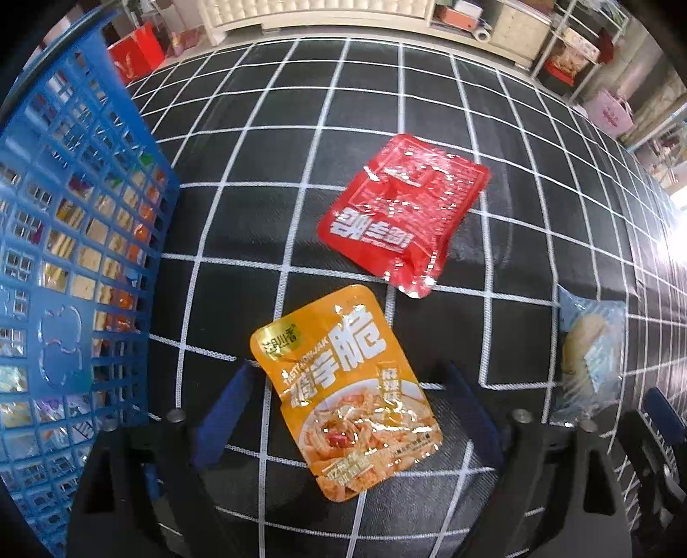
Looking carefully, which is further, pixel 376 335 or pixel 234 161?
pixel 234 161

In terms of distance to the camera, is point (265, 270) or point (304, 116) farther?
point (304, 116)

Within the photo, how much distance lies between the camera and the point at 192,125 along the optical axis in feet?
0.47

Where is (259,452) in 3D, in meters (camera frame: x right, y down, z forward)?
(-0.041, 0.078, 0.102)

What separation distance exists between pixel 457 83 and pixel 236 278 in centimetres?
21.9

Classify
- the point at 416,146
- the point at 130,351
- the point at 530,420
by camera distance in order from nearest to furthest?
the point at 530,420 < the point at 130,351 < the point at 416,146

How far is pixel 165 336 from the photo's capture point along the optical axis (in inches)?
4.42

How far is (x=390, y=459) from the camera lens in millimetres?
100

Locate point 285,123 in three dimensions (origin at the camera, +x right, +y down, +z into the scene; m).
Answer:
(-0.039, -0.103, 0.140)

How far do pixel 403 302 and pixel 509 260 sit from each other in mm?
65

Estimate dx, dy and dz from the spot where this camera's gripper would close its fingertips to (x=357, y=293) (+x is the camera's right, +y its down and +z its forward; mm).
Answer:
(4, -32, -17)

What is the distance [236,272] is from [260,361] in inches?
1.79

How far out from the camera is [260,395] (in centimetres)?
10.8

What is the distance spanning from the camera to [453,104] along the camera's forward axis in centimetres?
14.6

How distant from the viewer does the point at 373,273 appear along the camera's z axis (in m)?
0.12

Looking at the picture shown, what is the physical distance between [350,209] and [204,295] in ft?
0.27

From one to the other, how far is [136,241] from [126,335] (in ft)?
0.15

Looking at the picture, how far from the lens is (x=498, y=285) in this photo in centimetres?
11.9

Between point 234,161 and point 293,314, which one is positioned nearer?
point 293,314

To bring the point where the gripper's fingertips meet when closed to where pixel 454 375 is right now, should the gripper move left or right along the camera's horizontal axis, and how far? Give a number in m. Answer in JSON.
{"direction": "right", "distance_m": 0.044}

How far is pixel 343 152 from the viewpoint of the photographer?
134 mm

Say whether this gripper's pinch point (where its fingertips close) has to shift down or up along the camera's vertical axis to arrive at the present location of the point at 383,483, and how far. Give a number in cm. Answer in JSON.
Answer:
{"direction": "down", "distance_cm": 5.8}

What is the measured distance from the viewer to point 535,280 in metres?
0.12

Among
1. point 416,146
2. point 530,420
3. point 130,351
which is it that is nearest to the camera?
point 530,420

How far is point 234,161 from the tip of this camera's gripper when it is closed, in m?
0.13

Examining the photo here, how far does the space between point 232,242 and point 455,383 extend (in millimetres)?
122

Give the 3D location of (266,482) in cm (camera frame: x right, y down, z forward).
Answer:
(-3.9, 9.5, 9.8)
